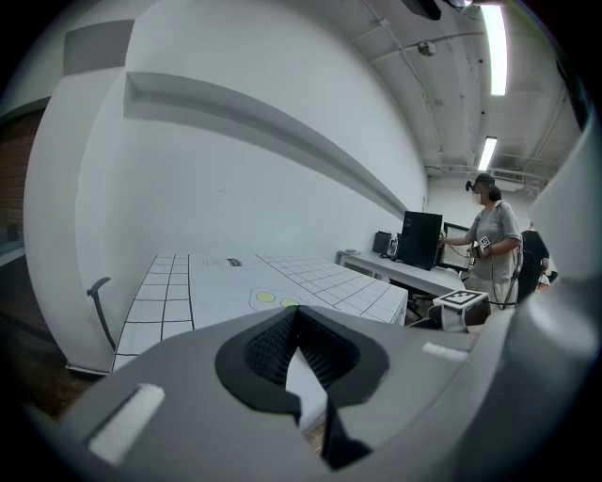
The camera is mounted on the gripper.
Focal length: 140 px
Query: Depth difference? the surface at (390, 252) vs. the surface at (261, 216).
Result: 80.8 centimeters
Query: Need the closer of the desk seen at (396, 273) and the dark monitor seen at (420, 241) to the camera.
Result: the desk
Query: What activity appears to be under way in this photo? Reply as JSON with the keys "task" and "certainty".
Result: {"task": "unclear; the gripper is over a white table with black grid lines, and no object is plainly being handled", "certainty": "low"}
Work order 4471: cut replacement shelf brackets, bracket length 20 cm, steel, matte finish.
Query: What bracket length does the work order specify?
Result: The work order specifies a bracket length of 20 cm.
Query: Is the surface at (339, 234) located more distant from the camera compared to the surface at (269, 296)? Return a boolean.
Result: true
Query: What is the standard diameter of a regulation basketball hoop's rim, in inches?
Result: A regulation basketball rim is 18 inches in diameter.
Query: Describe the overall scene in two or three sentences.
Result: A wide fisheye view shows a room with white walls and long ceiling lights, with a grey and black gripper in the foreground. Beyond it is a white surface with black grid lines and two yellow-green round marks. On the right, a person in a cap and a light short-sleeved top stands near a desk with dark equipment on it.
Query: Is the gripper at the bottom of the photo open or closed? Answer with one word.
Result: Open
